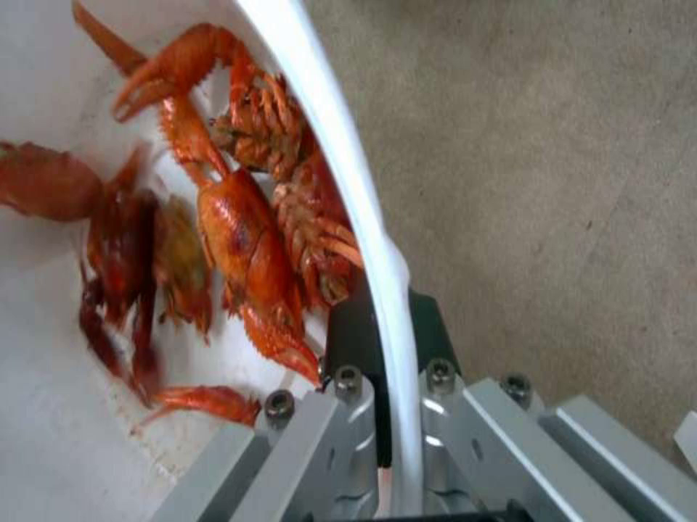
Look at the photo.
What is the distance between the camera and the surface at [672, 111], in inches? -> 21.9 in
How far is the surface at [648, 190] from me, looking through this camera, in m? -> 0.581 m
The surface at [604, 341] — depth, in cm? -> 63.5 cm
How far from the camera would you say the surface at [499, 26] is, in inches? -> 25.2 in
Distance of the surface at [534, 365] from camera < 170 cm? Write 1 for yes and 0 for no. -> 1
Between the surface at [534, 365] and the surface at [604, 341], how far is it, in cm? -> 12.0 cm
